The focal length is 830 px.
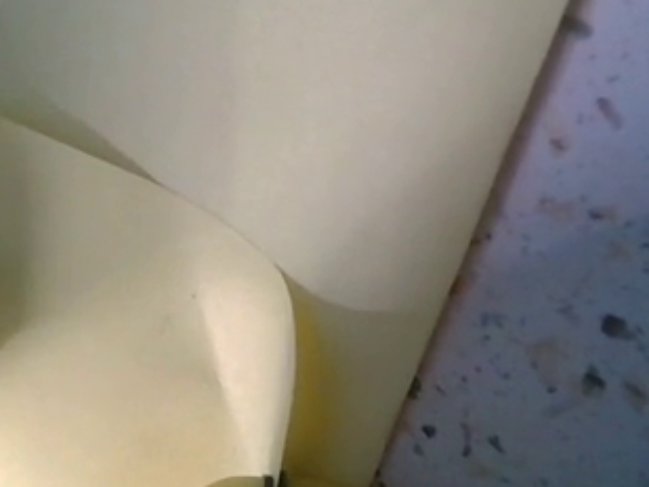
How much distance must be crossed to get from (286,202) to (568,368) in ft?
0.10

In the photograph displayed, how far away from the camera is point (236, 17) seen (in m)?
0.08

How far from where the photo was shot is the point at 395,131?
0.242 ft

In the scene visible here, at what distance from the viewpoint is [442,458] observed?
82 millimetres

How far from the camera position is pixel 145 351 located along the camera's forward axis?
9.7 cm

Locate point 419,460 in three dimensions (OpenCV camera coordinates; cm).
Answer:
(0.9, 2.2, 8.4)

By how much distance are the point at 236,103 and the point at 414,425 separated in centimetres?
3.7

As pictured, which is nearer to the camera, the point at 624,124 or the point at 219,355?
the point at 624,124

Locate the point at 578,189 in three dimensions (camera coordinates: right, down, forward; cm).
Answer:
(2.0, -0.4, 6.8)

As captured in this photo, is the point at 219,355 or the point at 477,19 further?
the point at 219,355

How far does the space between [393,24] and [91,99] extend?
3.8 centimetres

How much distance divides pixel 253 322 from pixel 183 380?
14mm

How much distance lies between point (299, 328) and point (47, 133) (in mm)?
39

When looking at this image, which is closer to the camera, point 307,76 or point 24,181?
point 307,76

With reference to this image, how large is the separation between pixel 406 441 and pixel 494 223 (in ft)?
0.08

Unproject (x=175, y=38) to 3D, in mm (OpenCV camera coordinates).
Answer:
(-15, -21, 83)

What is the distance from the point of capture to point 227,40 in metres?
0.08

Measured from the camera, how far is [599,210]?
0.07 meters

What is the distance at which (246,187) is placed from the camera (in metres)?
0.08

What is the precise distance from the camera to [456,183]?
73 mm

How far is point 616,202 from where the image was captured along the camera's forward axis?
67 millimetres
